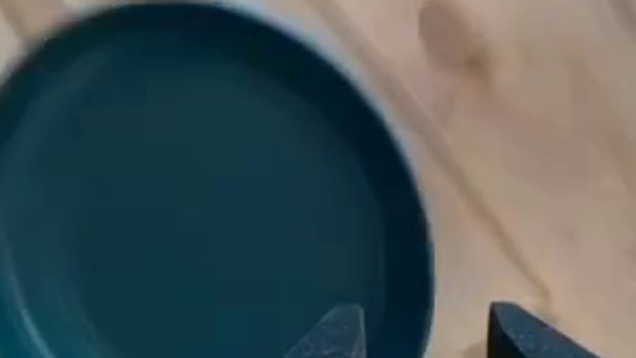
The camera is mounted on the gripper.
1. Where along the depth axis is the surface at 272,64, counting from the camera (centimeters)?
Maybe 25.4 cm.
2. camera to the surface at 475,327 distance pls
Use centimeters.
Depth: 26.3 cm.
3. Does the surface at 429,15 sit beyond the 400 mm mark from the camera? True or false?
false
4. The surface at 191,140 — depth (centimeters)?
It's about 27.8 cm away.
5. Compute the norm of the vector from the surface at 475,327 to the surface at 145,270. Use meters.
That's roughly 0.140 m.
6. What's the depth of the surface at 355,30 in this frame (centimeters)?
That's 26.1 cm.
